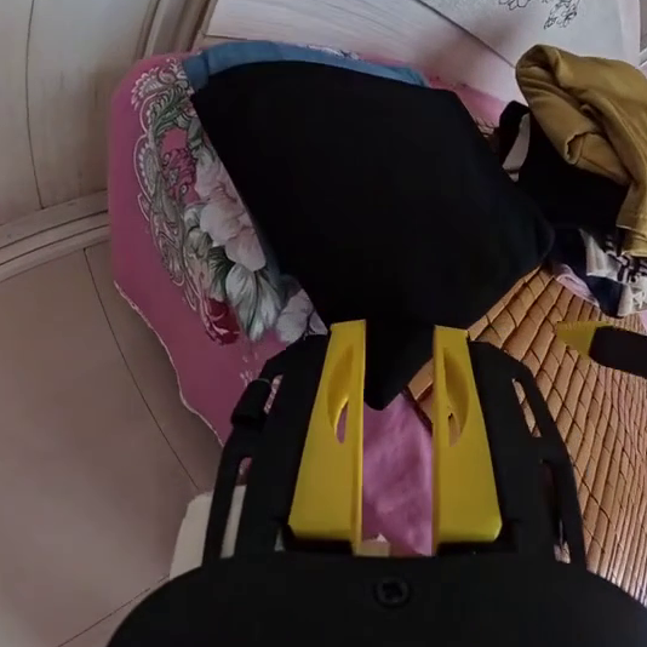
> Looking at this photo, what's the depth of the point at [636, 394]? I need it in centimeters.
40.7
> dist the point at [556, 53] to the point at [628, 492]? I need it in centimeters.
58.3
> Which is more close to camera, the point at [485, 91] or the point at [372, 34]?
point at [372, 34]
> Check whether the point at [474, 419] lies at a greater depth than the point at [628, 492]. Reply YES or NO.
NO.
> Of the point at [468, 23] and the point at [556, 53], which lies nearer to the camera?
point at [556, 53]
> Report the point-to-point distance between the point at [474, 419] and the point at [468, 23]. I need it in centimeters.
57.1
